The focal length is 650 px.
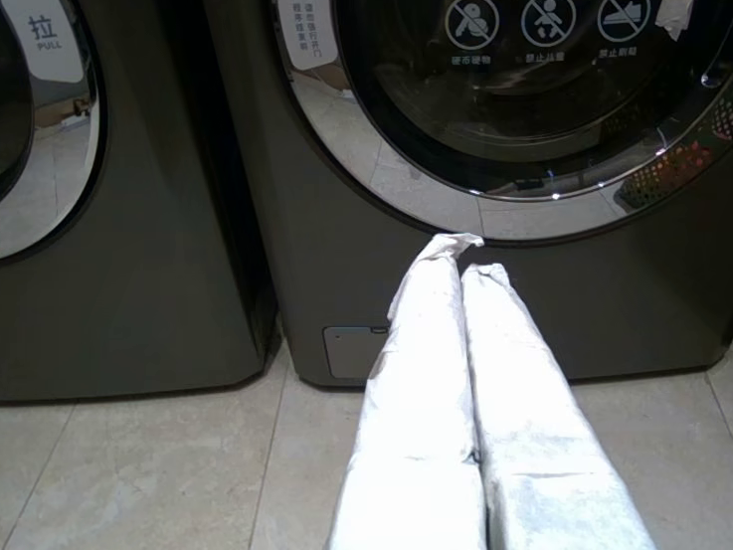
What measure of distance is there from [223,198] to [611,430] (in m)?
0.63

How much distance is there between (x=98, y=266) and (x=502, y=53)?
564 mm

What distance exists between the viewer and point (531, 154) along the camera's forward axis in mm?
736

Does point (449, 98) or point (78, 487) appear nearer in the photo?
point (449, 98)

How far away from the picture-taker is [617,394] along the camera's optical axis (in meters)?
0.95

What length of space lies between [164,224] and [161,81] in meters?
0.18

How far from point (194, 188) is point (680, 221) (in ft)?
1.95

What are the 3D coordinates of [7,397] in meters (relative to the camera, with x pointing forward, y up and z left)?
(1.022, -0.191, 0.558)

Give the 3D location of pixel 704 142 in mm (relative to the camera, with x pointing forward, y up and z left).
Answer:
(713, 148, -378)

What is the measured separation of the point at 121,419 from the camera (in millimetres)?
1009

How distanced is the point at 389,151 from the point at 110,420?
0.63 meters

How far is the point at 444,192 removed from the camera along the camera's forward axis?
74.8 centimetres

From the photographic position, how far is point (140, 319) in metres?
0.92

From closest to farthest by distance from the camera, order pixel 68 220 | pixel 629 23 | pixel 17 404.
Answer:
1. pixel 629 23
2. pixel 68 220
3. pixel 17 404

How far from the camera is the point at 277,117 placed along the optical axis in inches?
27.94

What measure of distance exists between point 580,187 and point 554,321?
0.708ft

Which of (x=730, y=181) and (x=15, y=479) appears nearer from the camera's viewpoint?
(x=730, y=181)

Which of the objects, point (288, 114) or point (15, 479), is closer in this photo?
point (288, 114)

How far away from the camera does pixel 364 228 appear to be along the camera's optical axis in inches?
31.39

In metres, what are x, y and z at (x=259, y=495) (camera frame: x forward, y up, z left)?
(0.885, -0.303, 0.148)

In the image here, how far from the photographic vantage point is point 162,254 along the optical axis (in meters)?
0.85

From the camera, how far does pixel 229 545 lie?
2.733 ft

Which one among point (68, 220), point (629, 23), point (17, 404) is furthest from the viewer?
point (17, 404)
